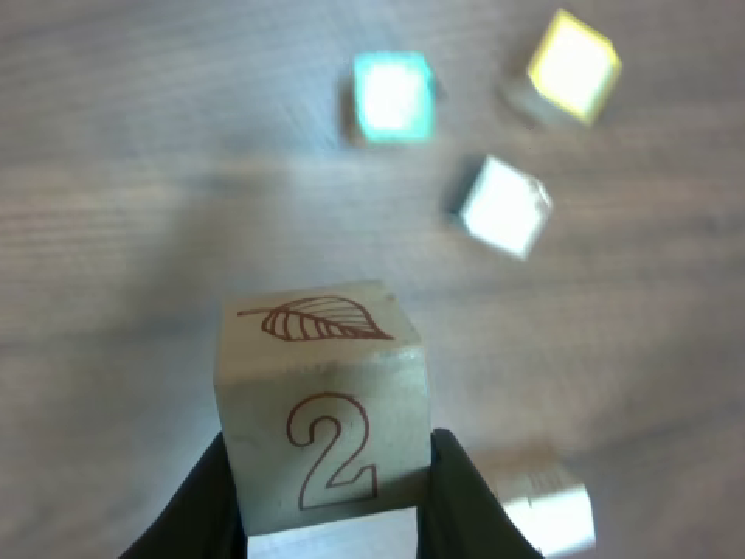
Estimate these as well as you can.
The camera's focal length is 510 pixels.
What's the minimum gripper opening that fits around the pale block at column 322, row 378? Probably around 0.030 m.
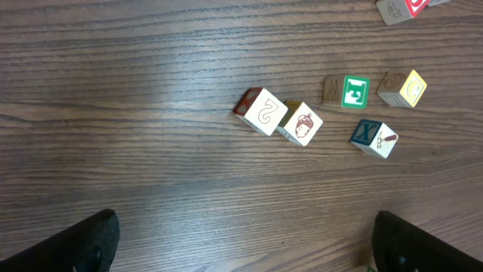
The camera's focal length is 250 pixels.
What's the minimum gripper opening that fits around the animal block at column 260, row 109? Probably around 0.037 m.
